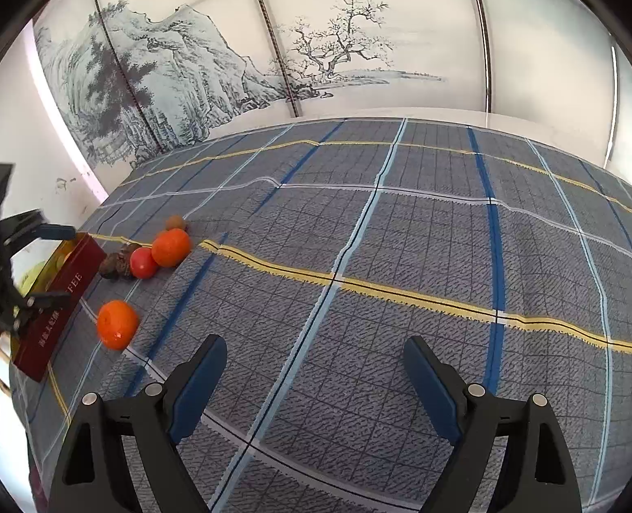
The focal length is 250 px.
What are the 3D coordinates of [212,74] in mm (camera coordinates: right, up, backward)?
(-278, 499, -508)

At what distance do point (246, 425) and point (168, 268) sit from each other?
0.546ft

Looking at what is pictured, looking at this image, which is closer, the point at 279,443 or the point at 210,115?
the point at 279,443

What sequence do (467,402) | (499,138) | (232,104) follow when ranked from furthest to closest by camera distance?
1. (232,104)
2. (499,138)
3. (467,402)

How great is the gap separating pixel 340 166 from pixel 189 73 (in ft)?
2.01

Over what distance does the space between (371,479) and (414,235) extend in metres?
0.15

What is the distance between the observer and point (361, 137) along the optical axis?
1.028 feet

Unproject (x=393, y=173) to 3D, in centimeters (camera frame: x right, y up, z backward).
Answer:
(7.7, 8.3, -23.2)

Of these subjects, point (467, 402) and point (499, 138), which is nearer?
point (467, 402)

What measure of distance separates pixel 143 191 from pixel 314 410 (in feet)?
1.72

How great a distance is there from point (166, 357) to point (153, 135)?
83.2 cm

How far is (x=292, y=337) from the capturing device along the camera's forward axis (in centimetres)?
13.7

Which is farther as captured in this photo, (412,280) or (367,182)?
(367,182)

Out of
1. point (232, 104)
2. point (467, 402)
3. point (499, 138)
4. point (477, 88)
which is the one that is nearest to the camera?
point (467, 402)

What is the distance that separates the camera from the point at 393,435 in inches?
3.49

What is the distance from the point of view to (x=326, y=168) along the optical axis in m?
0.27

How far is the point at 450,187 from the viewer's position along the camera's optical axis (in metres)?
0.20

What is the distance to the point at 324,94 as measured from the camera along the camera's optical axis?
20.95 inches

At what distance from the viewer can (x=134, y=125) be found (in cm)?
61.7

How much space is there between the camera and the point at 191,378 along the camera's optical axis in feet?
0.23

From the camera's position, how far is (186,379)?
70 millimetres

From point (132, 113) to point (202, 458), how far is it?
3.127 ft

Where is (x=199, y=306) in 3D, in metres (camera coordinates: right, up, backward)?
(-0.085, -0.036, -0.168)
